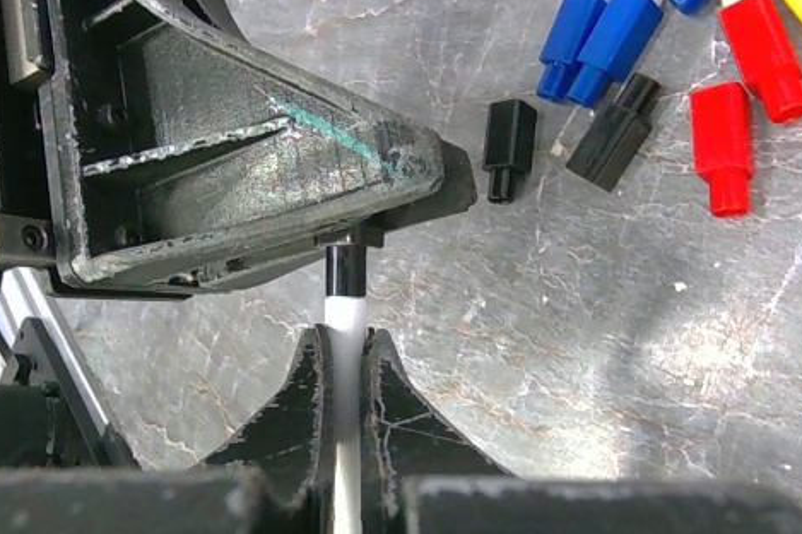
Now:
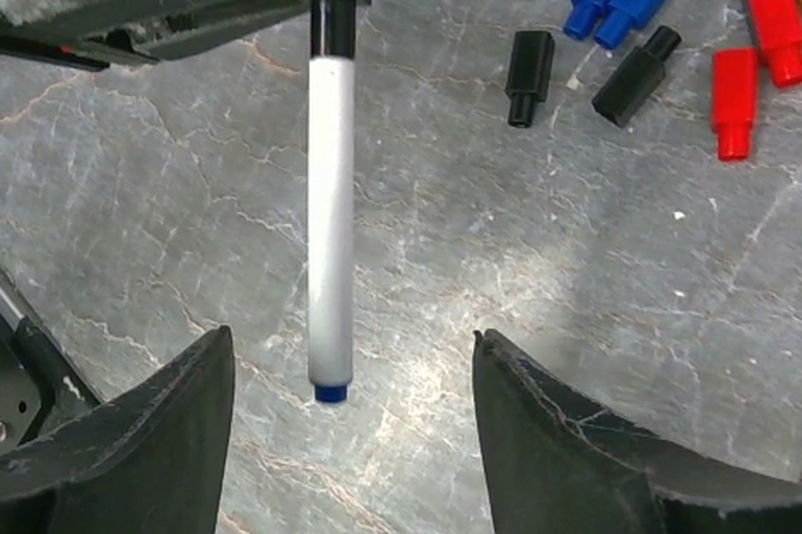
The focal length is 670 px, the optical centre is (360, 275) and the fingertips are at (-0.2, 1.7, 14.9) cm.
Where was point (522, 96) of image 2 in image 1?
[499, 171]
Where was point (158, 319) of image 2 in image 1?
[203, 424]
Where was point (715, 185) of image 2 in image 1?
[719, 247]
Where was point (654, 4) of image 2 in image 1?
[627, 51]
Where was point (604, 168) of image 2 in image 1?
[594, 239]
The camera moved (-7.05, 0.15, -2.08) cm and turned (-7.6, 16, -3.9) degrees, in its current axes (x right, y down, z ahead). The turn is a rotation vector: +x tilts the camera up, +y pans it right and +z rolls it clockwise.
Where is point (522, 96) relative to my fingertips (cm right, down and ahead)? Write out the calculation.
Same point in image 1: (499, 171)
Lens distortion: small
Without the rotation = (499, 171) rotated by (7.6, -16, 3.9) degrees = (321, 84)
Shift in x = 321 - 522 = -201 px
Pixels from centre = 321 - 360 = -39 px
Depth = (focal length · move right - pixels from centre · move ahead) / shift = (670 · (-7.05) - (-39) · (-2.08)) / (-201) = (-4723.5 - 81.12) / (-201) = -4804.62 / (-201) = 23.9 cm
Right of the camera = (x - centre x) · depth / focal length = (522 - 360) · 23.9 / 670 = 5.8 cm
Down from the camera = (y - centre y) · depth / focal length = (96 - 275) · 23.9 / 670 = -6.4 cm
From the fingertips = (right, down, depth) - fingertips = (5.8, -6.4, 23.9) - (-0.2, 1.7, 14.9) = (6.0, -8.1, 9.0) cm
Between the fingers? no
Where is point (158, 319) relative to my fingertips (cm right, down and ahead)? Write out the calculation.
Same point in image 1: (203, 424)
Lens distortion: small
Without the rotation = (203, 424) rotated by (7.6, -16, 3.9) degrees = (-17, 325)
Shift in x = -17 - 158 = -175 px
Pixels from centre = -17 - 360 = -377 px
Depth = (focal length · move right - pixels from centre · move ahead) / shift = (670 · (-7.05) - (-377) · (-2.08)) / (-175) = (-4723.5 - 784.16) / (-175) = -5507.66 / (-175) = 31.5 cm
Right of the camera = (x - centre x) · depth / focal length = (158 - 360) · 31.5 / 670 = -9.5 cm
Down from the camera = (y - centre y) · depth / focal length = (319 - 275) · 31.5 / 670 = 2.1 cm
From the fingertips = (right, down, depth) - fingertips = (-9.5, 2.1, 31.5) - (-0.2, 1.7, 14.9) = (-9.3, 0.4, 16.6) cm
Between the fingers? no
